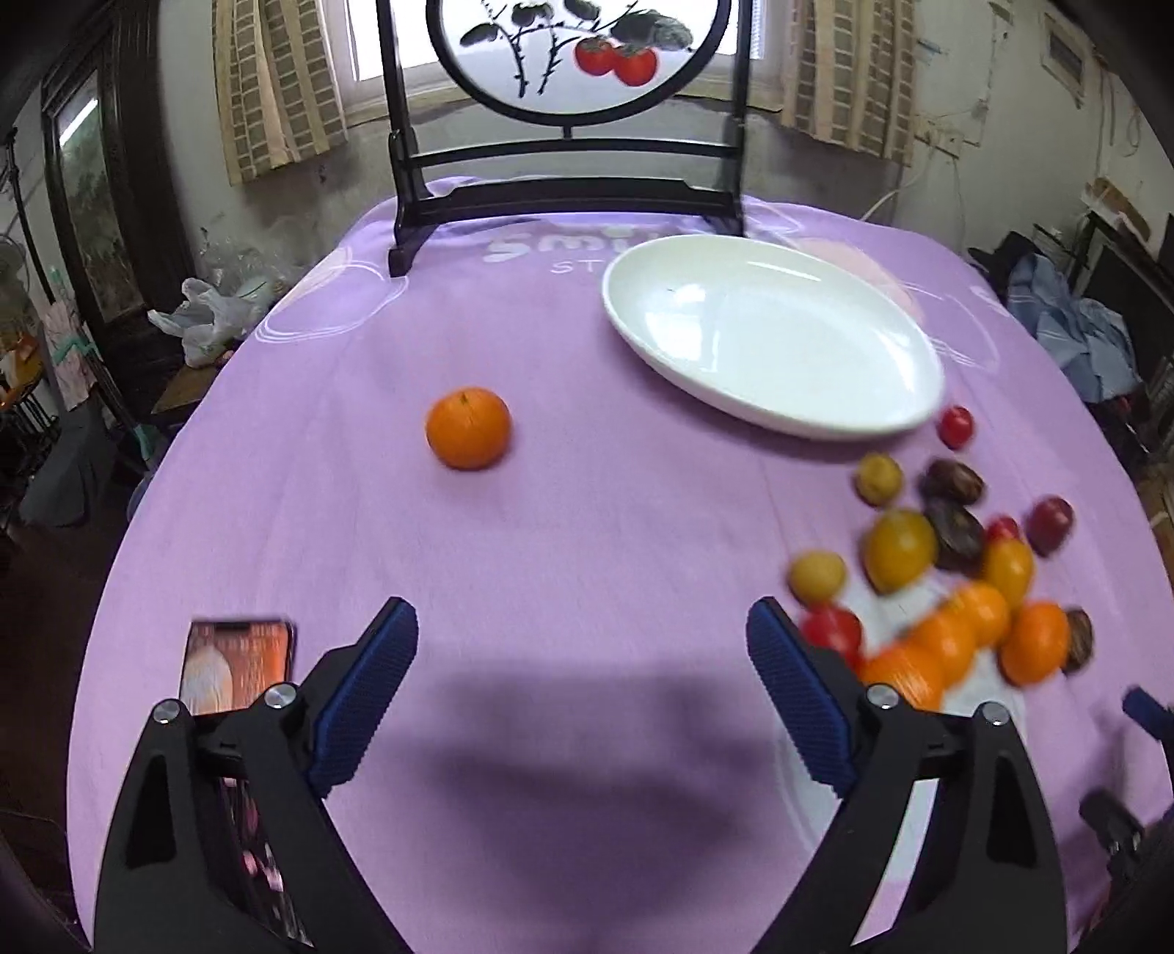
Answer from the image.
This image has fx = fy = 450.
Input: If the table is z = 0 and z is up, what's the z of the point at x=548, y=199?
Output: It's 3.1 cm up.
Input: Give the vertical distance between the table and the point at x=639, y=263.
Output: It's 2.0 cm up.
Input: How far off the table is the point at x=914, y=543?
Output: It's 3.1 cm up.
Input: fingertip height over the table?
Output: The tips are 5.3 cm up.
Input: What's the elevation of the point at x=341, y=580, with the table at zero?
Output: Its height is 0.0 cm.
